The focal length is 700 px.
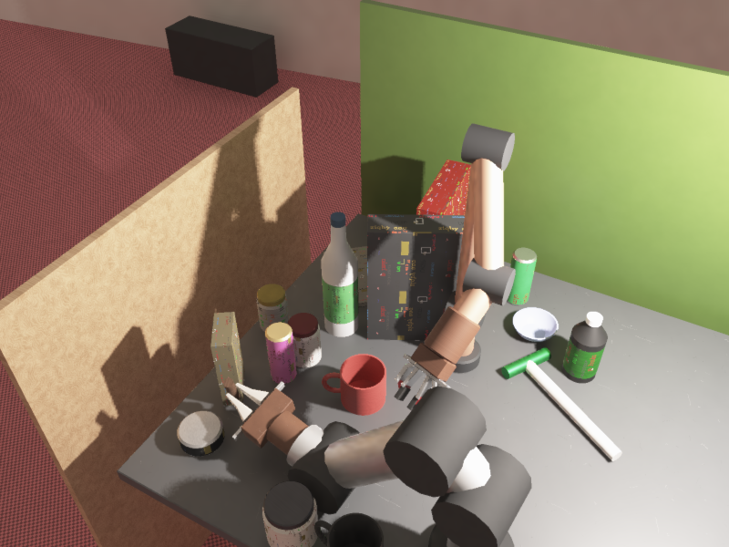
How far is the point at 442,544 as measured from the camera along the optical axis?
1.132 meters

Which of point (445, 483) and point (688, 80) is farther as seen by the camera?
point (688, 80)

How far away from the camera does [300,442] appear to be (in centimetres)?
120.3

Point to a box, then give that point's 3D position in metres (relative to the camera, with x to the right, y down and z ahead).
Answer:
(410, 273), at (0.092, -0.001, 1.389)

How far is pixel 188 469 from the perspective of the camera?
1278mm

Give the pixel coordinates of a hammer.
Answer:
[560, 398]

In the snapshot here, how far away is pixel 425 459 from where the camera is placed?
0.946 metres

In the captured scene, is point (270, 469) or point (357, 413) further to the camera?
point (357, 413)

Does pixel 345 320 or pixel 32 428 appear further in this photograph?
pixel 32 428

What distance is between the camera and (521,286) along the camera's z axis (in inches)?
61.33

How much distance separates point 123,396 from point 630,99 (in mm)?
1215

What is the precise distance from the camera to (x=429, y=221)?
1350 mm

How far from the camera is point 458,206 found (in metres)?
1.520

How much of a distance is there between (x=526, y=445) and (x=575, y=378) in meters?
0.199

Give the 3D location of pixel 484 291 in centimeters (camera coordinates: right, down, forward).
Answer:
(19.4, 2.9, 112.8)

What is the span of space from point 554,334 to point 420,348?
45.9 centimetres

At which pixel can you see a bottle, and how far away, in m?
(340, 282), 1.420 m

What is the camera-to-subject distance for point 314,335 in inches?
55.51

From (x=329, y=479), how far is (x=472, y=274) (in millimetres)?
412

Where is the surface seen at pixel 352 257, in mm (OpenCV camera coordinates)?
(-25, -32, 1410)

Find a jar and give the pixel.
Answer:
[305,339]
